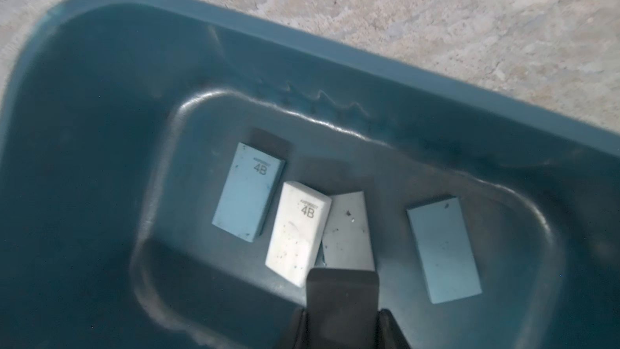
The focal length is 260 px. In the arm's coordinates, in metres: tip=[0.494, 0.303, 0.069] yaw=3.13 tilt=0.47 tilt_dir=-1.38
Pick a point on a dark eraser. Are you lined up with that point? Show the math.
Dark eraser: pixel (341, 289)
Where the gripper would land: (346, 324)
Error right in the image ≈ -0.001 m
Error up in the image ≈ 0.015 m
Image right, in the arm's axes = (cos(yaw), sin(yaw)) = (cos(3.13), sin(3.13)) = (-1.000, 0.012)
Image up, in the arm's axes = (-sin(yaw), cos(yaw)) = (-0.012, -1.000)
Move = error right × image right + error up × image up = -0.001 × (-1.000, 0.012) + 0.015 × (-0.012, -1.000) = (0.001, -0.015) m
Target = tip + move = (0.494, 0.303) + (0.001, -0.015) = (0.495, 0.288) m
Length of the move = √(0.001² + (-0.015)²) = 0.015 m
Lined up (within 0.02 m)? 0.015 < 0.02, so yes
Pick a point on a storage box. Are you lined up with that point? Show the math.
Storage box: pixel (86, 121)
Where the gripper would land: (346, 324)
Error right in the image ≈ -0.114 m
Error up in the image ≈ 0.071 m
Image right, in the arm's axes = (cos(yaw), sin(yaw)) = (cos(3.13), sin(3.13)) = (-1.000, 0.012)
Image up, in the arm's axes = (-sin(yaw), cos(yaw)) = (-0.012, -1.000)
Move = error right × image right + error up × image up = -0.114 × (-1.000, 0.012) + 0.071 × (-0.012, -1.000) = (0.113, -0.072) m
Target = tip + move = (0.494, 0.303) + (0.113, -0.072) = (0.607, 0.231) m
Length of the move = √(0.113² + (-0.072)²) = 0.134 m
Lined up (within 0.02 m)? 0.134 ≥ 0.02, so no
